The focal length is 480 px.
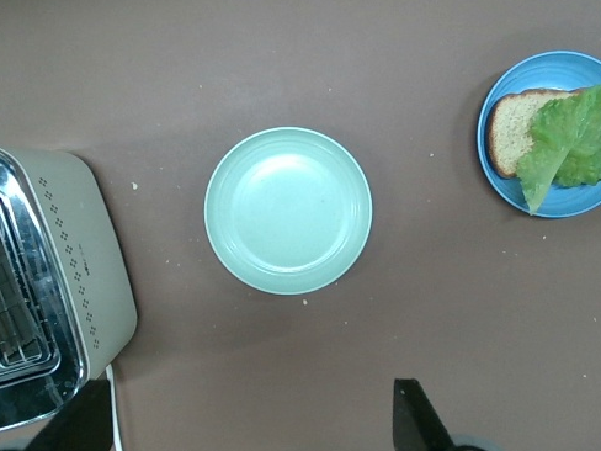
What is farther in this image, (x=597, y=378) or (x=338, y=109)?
(x=597, y=378)

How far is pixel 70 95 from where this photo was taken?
1.838 ft

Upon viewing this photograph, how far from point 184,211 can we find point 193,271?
7.6cm

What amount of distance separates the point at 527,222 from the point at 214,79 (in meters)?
0.43

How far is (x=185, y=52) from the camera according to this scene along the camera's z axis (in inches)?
22.15

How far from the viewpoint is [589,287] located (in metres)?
0.62

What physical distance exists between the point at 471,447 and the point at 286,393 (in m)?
0.53

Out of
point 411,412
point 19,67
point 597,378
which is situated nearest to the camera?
point 411,412

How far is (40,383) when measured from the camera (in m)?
0.41

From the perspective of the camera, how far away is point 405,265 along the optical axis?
606 millimetres

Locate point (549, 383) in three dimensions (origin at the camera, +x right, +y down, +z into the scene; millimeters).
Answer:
(324, 205, 634)

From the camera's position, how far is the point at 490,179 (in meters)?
0.58

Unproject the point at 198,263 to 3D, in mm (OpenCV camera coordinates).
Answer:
(-127, 46, 591)

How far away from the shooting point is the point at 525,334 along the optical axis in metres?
0.62

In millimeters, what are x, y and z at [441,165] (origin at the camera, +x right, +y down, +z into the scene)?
(174, -74, 595)

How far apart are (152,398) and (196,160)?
0.31 m

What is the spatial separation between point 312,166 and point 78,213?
26.7cm

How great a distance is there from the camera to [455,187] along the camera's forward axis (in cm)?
60.0

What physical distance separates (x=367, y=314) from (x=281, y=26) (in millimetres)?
371

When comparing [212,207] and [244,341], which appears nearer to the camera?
[212,207]

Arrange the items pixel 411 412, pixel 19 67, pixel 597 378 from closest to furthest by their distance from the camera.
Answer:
pixel 411 412 → pixel 19 67 → pixel 597 378

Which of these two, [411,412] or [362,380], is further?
[362,380]

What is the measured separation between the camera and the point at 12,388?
0.41 m
